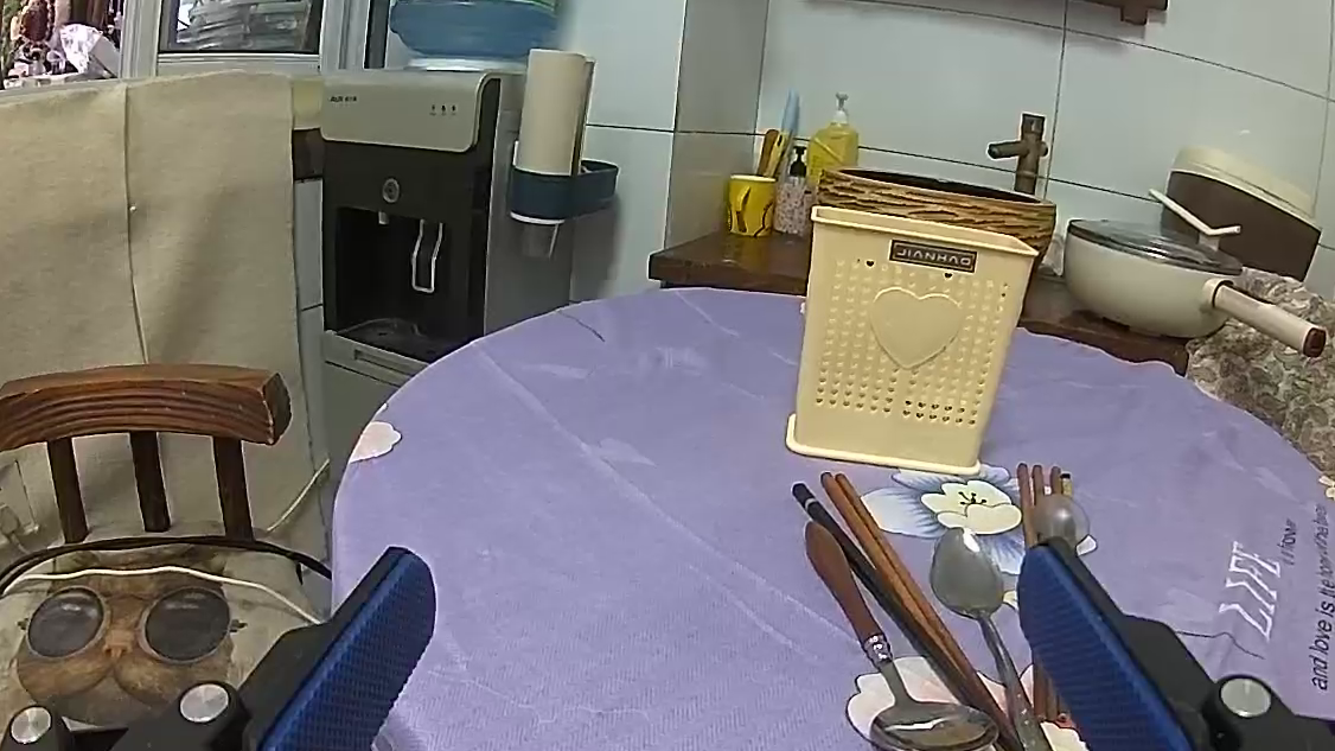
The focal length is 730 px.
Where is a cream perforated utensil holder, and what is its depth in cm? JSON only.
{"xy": [911, 313], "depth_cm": 43.4}
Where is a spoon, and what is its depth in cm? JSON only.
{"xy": [924, 731], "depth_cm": 22.9}
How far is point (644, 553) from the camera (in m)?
0.347
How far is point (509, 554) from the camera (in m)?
0.331
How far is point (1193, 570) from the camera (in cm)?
34.2
